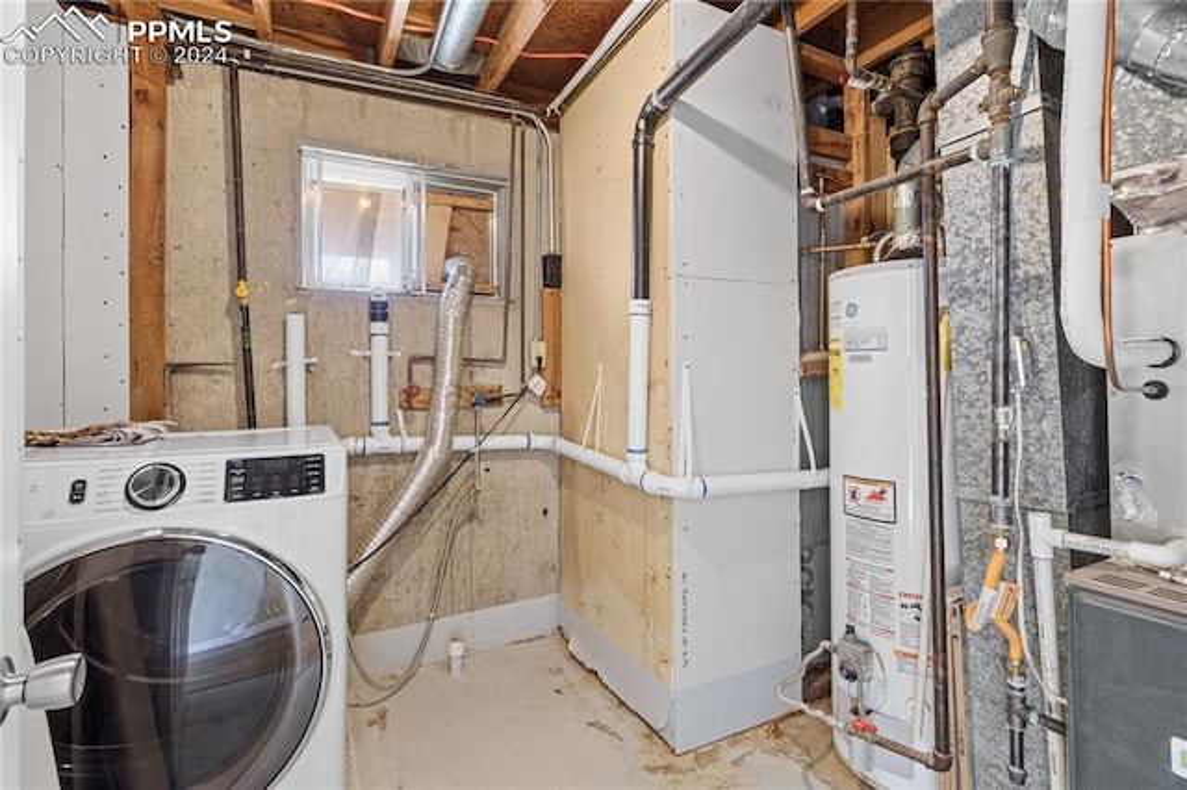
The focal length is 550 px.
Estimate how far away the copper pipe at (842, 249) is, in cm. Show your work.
Opposite edges: (799, 252), (876, 244)
True size ≈ 28.1 cm
Apparent size = √((876 − 799)² + (252 − 244)²) = 77 px
Distance from the camera = focal length × true size / apparent size = 550 × 28.1 / 77 = 200.7 cm
